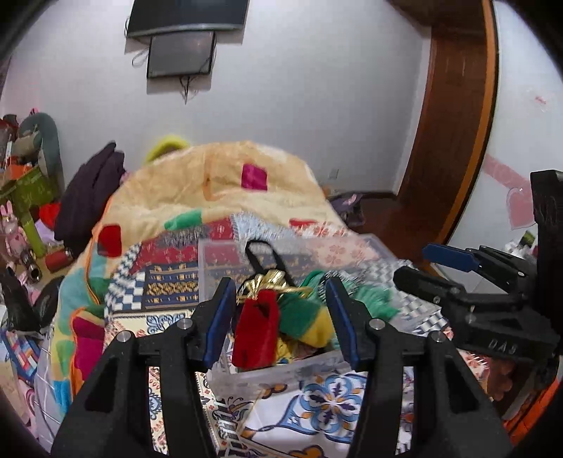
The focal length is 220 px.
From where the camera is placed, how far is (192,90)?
106.5 centimetres

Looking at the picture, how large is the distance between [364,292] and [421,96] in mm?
2298

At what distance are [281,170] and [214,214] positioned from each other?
1.076 feet

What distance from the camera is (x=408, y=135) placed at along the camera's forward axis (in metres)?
1.803

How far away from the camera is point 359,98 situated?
1.437m

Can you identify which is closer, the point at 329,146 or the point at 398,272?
the point at 398,272

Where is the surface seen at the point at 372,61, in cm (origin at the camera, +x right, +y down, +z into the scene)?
(73.9, -134.5, 125.9)

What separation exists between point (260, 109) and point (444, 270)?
1.610 meters

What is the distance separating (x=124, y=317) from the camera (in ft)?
0.657

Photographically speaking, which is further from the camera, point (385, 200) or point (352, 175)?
point (385, 200)

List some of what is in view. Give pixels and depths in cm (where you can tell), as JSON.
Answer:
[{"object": "gold bow", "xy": [267, 282], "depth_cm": 18.9}, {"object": "black bag handle", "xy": [264, 254], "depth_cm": 24.9}, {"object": "beige blanket", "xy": [218, 190], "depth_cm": 60.4}, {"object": "clear plastic box", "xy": [281, 369]}, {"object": "wooden door", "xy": [454, 123], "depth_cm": 126.6}]

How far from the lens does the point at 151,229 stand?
471 millimetres

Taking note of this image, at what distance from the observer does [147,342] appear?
0.220 ft

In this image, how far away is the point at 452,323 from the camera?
3.17 inches

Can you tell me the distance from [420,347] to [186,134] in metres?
1.487

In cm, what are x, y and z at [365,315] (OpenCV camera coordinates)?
(3.7, 3.9, 8.5)

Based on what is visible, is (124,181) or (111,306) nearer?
(111,306)

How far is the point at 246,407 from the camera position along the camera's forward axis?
15.3cm
